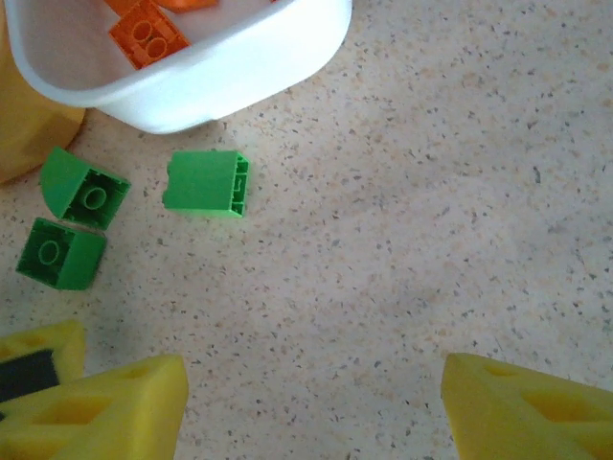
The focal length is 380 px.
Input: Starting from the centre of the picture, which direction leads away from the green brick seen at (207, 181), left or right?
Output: Right.
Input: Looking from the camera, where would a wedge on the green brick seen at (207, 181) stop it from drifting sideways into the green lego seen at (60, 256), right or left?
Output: Left.
